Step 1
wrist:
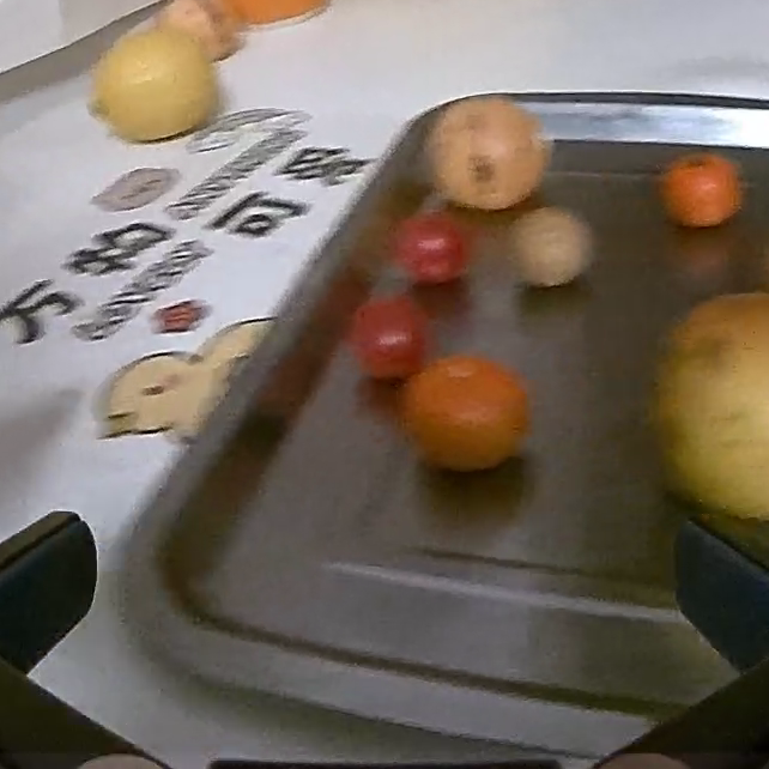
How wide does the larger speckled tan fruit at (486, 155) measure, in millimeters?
roughly 47 mm
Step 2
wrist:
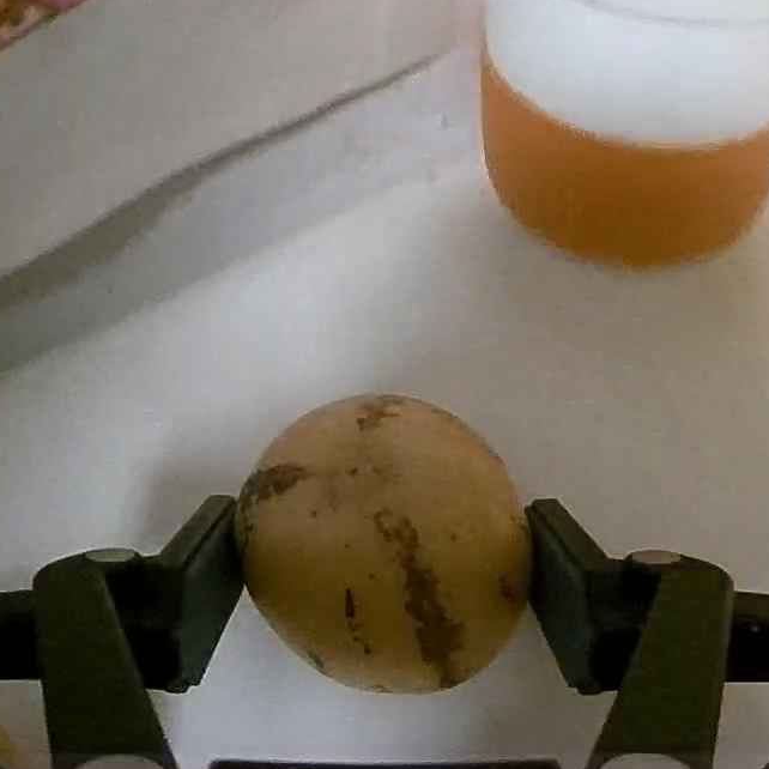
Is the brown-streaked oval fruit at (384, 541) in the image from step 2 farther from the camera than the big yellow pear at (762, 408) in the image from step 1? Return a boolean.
false
